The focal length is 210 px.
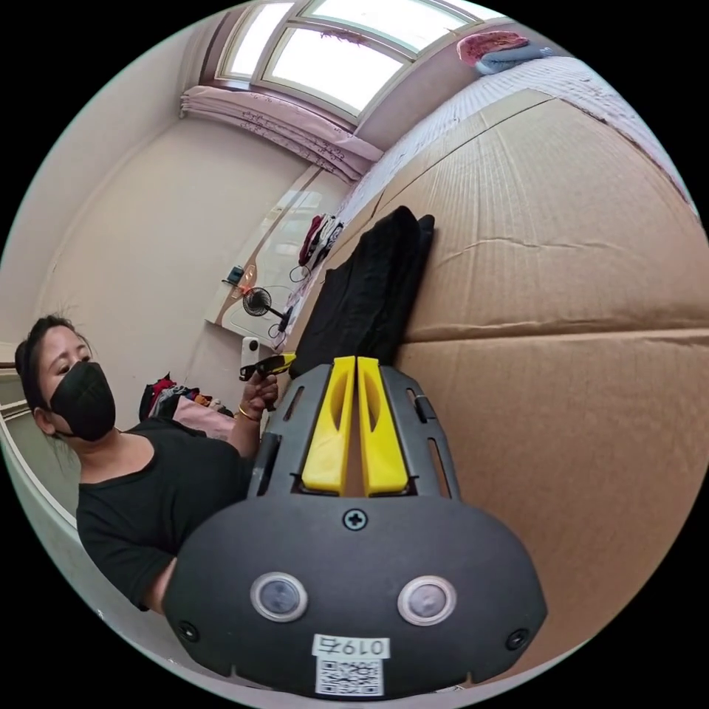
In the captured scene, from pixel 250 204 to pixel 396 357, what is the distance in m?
3.77

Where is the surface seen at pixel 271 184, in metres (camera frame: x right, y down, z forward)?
(-1.404, -3.086, 2.675)

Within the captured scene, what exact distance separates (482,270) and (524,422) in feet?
0.75

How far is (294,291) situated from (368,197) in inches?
58.53

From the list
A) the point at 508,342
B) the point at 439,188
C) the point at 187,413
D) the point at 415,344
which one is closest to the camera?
the point at 508,342

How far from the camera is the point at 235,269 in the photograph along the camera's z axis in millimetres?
2427

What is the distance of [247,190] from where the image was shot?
250.3 centimetres

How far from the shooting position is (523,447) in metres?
0.15

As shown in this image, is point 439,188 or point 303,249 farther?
point 303,249

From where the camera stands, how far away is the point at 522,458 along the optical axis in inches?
5.88

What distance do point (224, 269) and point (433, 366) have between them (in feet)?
10.54

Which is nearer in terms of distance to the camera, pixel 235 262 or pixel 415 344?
pixel 415 344

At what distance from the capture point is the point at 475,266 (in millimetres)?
283

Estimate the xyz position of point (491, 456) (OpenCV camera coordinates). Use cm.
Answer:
(14.7, 9.9, 17.8)

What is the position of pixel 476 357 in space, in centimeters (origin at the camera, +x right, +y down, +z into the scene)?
(15.9, -0.6, 23.9)

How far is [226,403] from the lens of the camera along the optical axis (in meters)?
2.56

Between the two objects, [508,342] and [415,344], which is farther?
[415,344]

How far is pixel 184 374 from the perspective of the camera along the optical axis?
229.5 centimetres

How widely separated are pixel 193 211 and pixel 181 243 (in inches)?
23.32

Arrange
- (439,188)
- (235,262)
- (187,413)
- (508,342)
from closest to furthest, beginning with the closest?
1. (508,342)
2. (439,188)
3. (187,413)
4. (235,262)

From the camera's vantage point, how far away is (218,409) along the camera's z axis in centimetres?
223.1

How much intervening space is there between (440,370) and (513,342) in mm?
108

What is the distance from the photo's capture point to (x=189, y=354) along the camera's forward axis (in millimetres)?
2323
